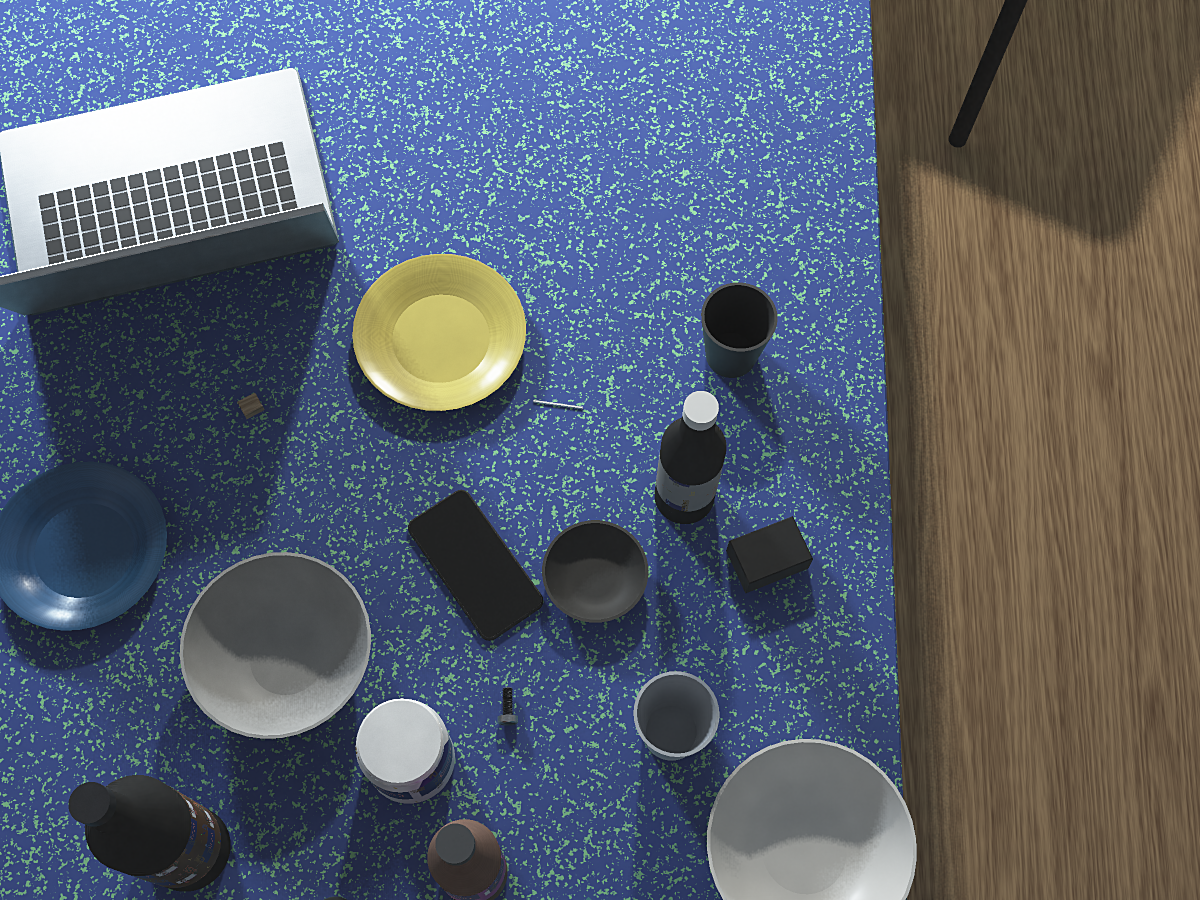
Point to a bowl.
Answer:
[275, 645]

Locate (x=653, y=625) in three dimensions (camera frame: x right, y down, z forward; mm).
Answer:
(52, 170, 1469)

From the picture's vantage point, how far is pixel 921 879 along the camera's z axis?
6.496ft

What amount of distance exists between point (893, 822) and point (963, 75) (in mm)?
1440

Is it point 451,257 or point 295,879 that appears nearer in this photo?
point 295,879

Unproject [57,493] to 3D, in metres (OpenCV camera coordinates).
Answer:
(-0.535, 0.043, 1.498)

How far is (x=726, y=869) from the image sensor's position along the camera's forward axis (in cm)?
136.1

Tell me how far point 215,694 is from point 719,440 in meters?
0.522

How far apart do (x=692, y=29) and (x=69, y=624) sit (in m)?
0.924

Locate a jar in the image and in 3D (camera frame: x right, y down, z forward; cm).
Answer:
[405,751], at (-17.0, 26.3, 132.7)

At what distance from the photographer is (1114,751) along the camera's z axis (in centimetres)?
204.2

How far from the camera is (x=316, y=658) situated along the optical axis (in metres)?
1.450

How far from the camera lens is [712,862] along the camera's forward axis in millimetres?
1339

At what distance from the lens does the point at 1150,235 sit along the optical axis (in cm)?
232.3

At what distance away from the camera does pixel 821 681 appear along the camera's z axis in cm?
145.2

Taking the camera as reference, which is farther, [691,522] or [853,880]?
[691,522]

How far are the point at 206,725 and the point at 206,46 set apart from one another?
763 mm

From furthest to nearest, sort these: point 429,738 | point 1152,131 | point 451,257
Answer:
point 1152,131 → point 451,257 → point 429,738

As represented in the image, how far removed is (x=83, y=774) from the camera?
1413 millimetres
